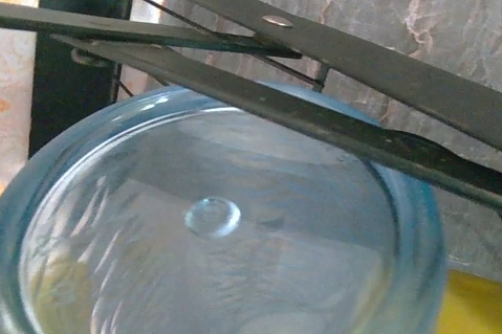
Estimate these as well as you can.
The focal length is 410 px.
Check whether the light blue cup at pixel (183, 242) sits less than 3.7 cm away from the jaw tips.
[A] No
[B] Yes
[B]
